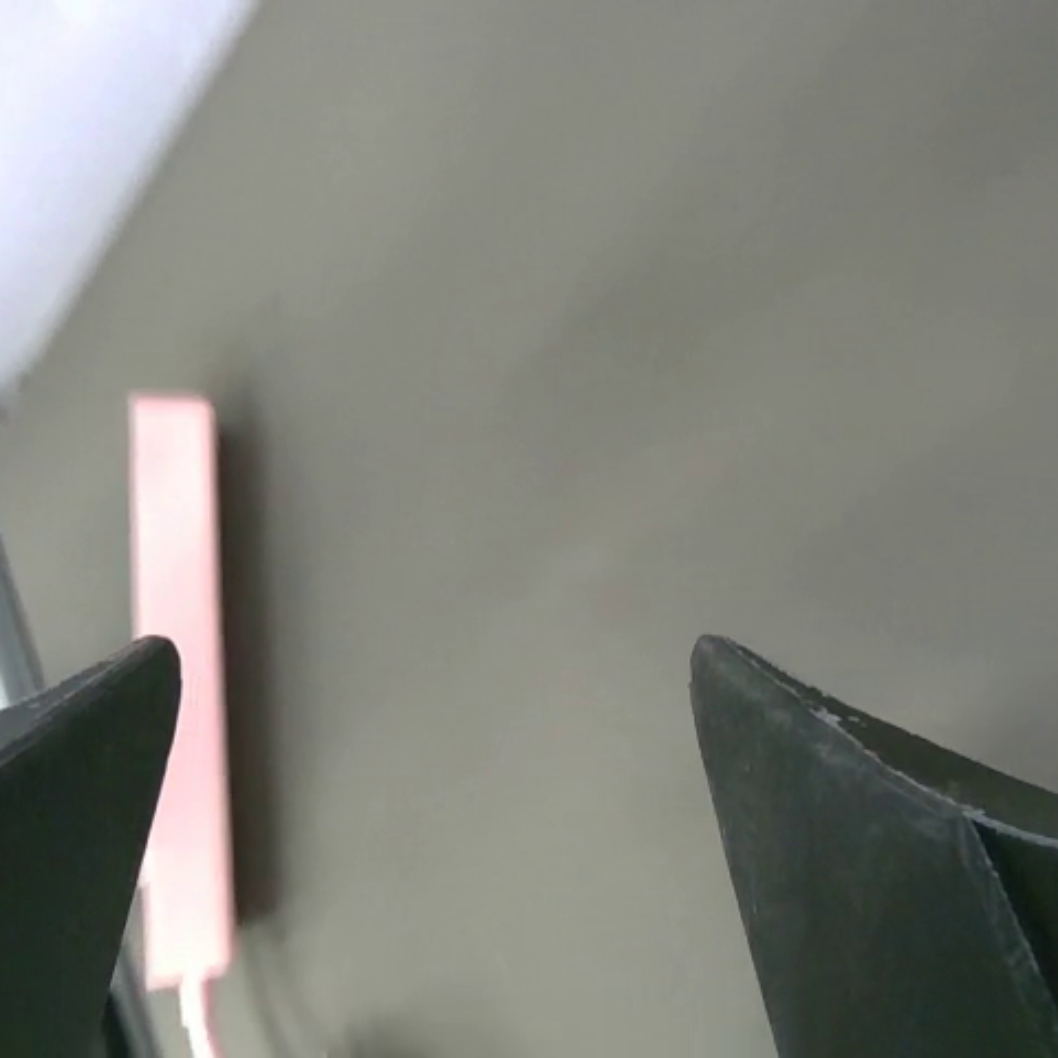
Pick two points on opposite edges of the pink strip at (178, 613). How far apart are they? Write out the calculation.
Actual size ≈ 19.8 cm
Endpoints: (171, 398), (190, 982)
Size in the image = √((190 − 171)² + (982 − 398)²) = 584 px
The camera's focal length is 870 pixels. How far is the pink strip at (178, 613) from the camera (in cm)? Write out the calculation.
Distance = focal length × actual size ÷ size in the image = 870 × 19.8 ÷ 584 = 29.5 cm
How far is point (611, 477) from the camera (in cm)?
23.4
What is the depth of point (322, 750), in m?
0.297
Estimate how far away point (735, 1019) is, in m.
0.208
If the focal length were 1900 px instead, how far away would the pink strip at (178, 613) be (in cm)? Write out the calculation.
Distance = focal length × actual size ÷ size in the image = 1900 × 19.8 ÷ 584 = 64.4 cm
